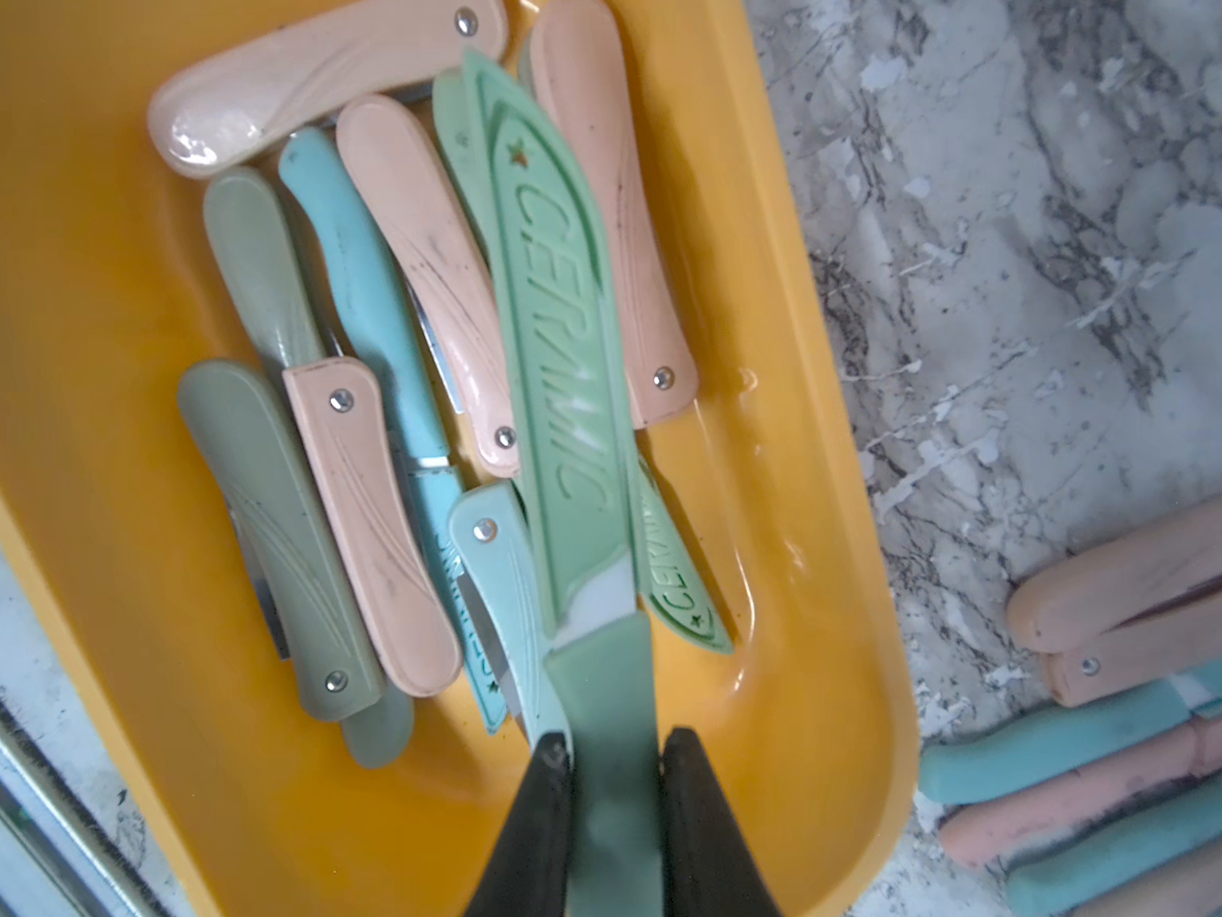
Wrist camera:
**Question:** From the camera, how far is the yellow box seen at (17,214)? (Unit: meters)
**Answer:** About 0.116 meters.

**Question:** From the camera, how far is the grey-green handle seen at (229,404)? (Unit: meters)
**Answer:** About 0.137 meters.

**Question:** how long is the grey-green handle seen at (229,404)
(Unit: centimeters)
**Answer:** About 9.5 centimeters.

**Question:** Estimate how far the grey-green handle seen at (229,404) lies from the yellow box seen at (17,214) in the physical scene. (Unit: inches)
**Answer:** About 2.1 inches.

